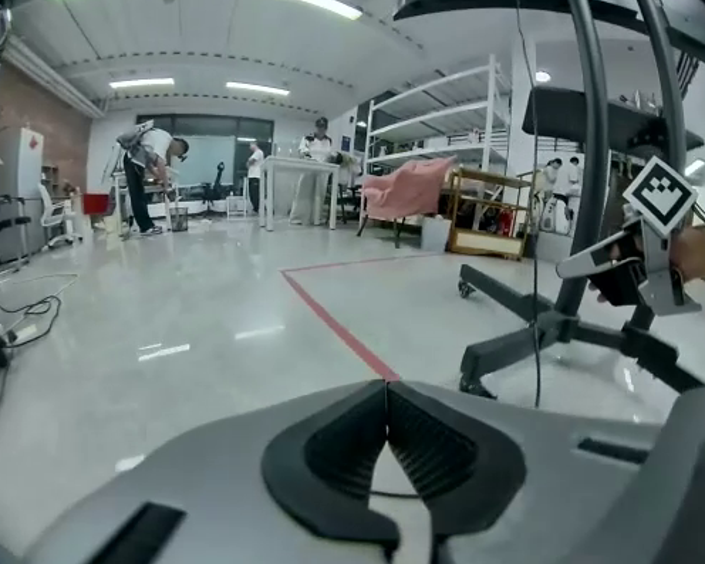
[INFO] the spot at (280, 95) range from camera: 4.01 m
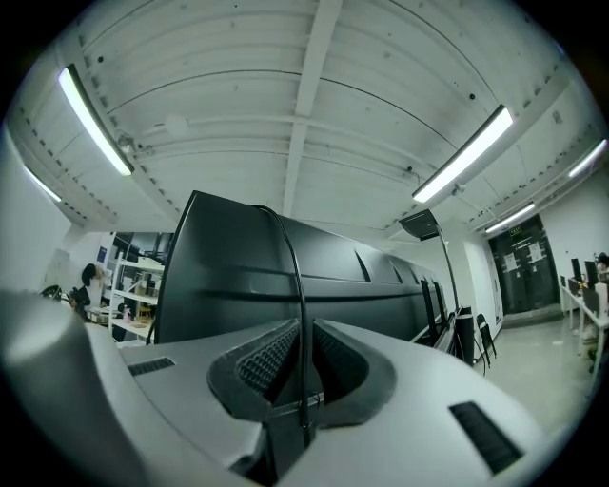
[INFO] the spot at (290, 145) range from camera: 1.02 m
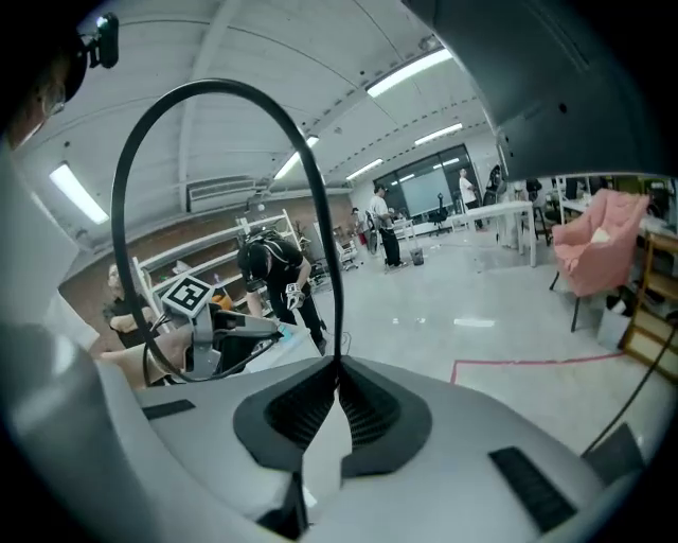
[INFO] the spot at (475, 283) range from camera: 1.58 m
